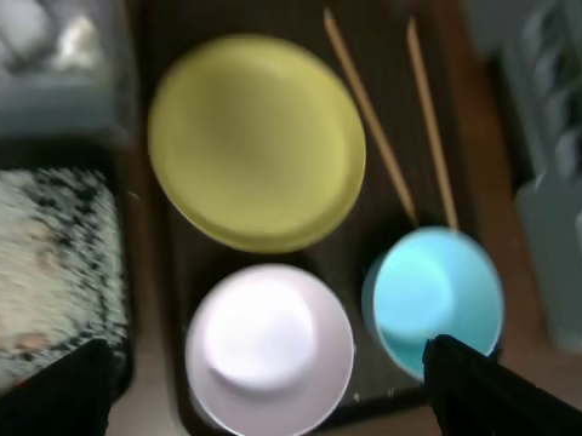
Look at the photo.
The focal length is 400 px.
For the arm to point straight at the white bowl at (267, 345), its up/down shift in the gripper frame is 6.1 inches down.
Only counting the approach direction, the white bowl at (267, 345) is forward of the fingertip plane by 6.5 inches.
